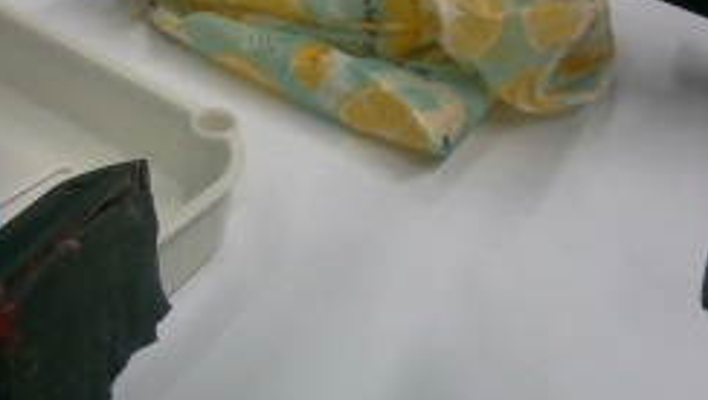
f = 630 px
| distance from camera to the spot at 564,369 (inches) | 8.5 |
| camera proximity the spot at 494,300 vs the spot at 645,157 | spot at 494,300 |
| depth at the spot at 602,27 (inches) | 13.9 |
